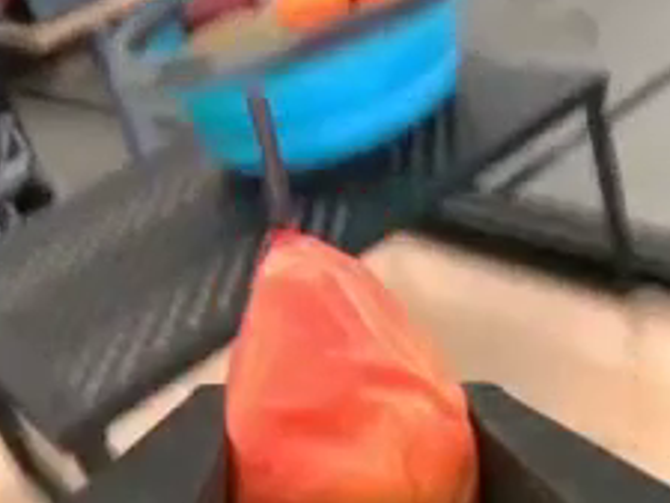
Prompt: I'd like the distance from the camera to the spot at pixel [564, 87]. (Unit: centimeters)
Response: 49.1cm.

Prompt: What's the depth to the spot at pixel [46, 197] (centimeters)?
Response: 240.4cm.

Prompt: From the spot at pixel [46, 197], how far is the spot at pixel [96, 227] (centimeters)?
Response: 199.8cm.

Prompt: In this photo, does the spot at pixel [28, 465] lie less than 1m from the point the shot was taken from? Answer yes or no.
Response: Yes.

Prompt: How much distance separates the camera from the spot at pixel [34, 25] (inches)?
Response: 88.4in.

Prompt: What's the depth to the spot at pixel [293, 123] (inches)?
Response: 17.8in.

